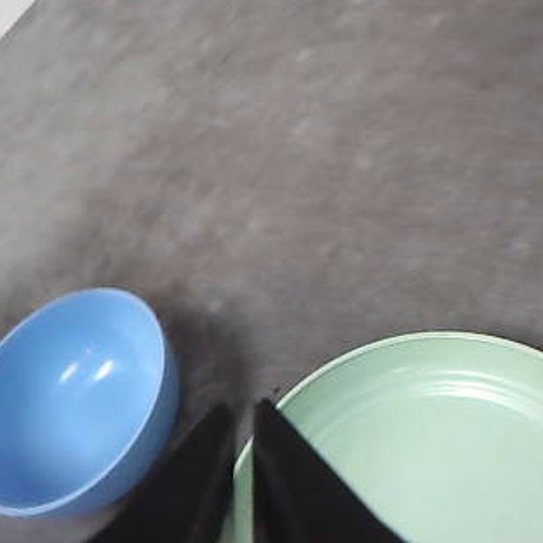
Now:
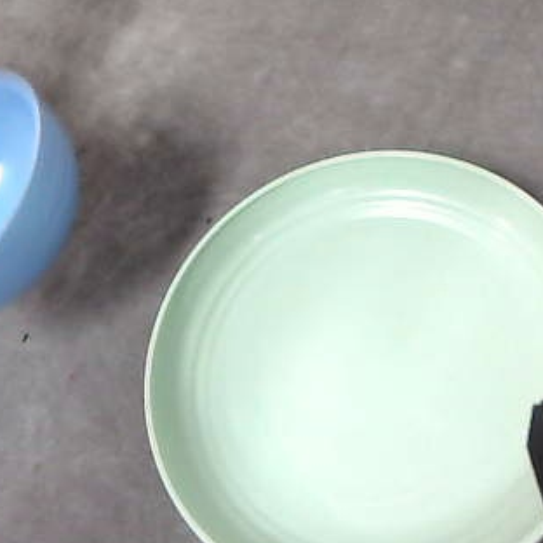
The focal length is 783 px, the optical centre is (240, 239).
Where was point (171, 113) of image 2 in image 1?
[242, 282]
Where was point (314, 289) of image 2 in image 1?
[380, 467]
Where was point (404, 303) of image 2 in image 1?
[473, 487]
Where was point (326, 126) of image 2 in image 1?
[390, 301]
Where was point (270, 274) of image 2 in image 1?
[337, 449]
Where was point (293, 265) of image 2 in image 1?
[359, 441]
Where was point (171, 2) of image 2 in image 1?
[243, 178]
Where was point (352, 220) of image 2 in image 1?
[418, 397]
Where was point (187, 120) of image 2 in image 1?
[256, 291]
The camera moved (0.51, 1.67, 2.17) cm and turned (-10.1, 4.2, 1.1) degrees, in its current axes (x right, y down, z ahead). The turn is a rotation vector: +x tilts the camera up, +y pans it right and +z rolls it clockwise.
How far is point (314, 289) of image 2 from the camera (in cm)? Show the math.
Match in image 1: (380, 467)
Lens distortion: small
Without the rotation = (380, 467) rotated by (10.1, -4.2, -1.1) degrees = (320, 320)
Disparity in y = 320 - 289 = 31 px
Pixels from centre = 320 - 239 = 81 px
Depth = (focal length * move down - pixels from centre * move ahead) / disparity = (783 * 1.67 - 81 * 2.17) / 31 = (1307.61 - 175.77) / 31 = 1131.84 / 31 = 36.5 cm
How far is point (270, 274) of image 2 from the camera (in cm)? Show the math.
Match in image 1: (337, 449)
Lens distortion: small
Without the rotation = (337, 449) rotated by (10.1, -4.2, -1.1) degrees = (280, 304)
Disparity in y = 304 - 274 = 30 px
Pixels from centre = 304 - 239 = 65 px
Depth = (focal length * move down - pixels from centre * move ahead) / disparity = (783 * 1.67 - 65 * 2.17) / 30 = (1307.61 - 141.05) / 30 = 1166.56 / 30 = 38.9 cm
